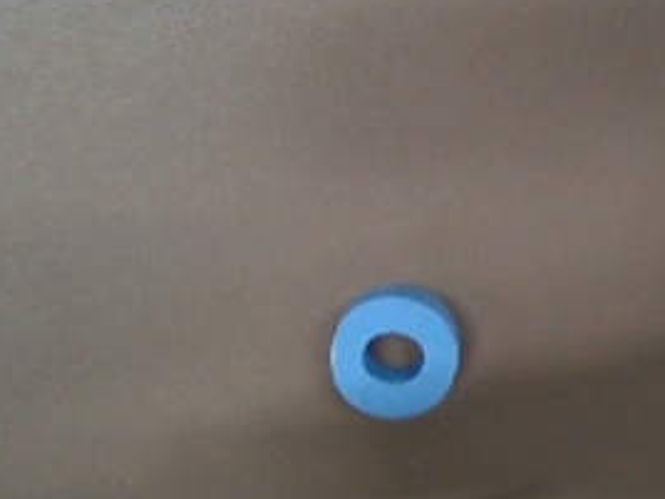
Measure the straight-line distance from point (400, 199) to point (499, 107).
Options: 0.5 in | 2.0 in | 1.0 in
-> 1.0 in
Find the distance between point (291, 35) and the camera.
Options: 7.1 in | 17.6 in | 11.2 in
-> 7.1 in
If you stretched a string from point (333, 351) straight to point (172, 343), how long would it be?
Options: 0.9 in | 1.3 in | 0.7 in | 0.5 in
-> 1.3 in
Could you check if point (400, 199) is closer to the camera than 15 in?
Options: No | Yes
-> Yes
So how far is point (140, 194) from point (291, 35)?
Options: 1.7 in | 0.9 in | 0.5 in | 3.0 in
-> 1.7 in
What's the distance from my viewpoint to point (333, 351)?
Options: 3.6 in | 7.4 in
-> 7.4 in
